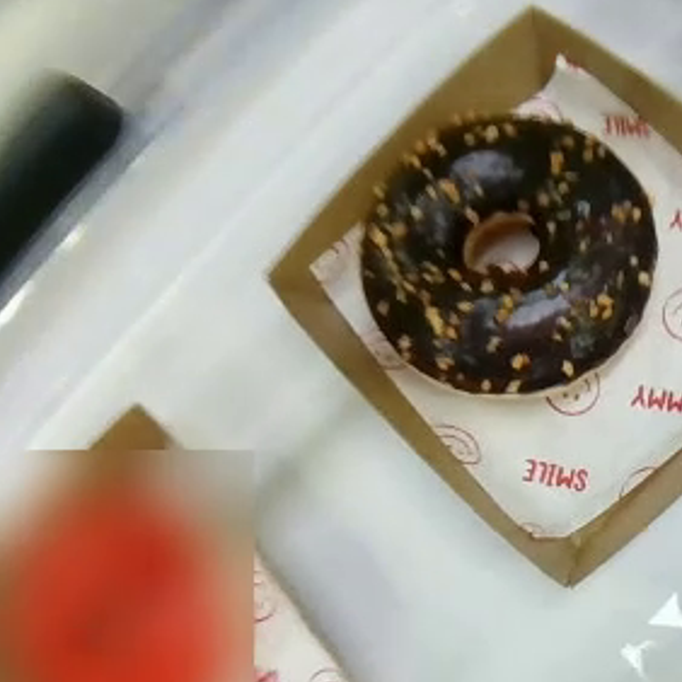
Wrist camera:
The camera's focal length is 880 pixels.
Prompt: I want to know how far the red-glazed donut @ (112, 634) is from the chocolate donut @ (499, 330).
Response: Around 165 mm, point to point.

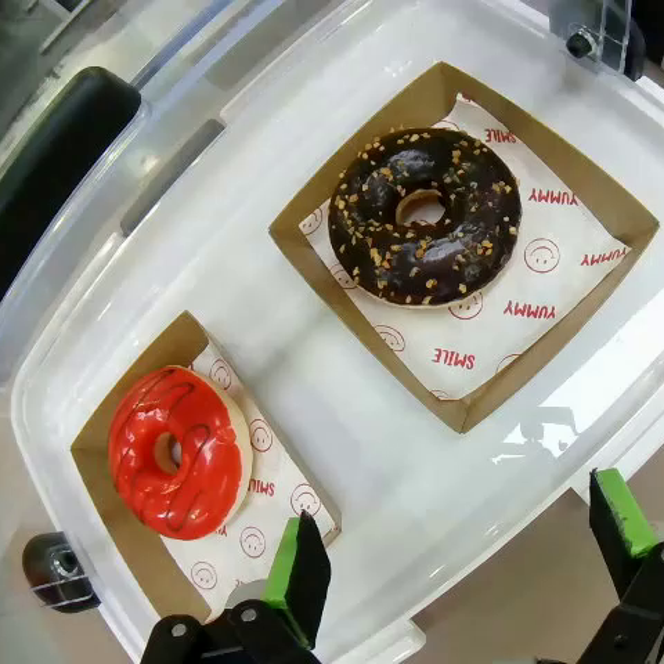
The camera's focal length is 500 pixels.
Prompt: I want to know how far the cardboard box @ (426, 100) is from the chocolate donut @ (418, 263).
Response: Around 96 mm, point to point.

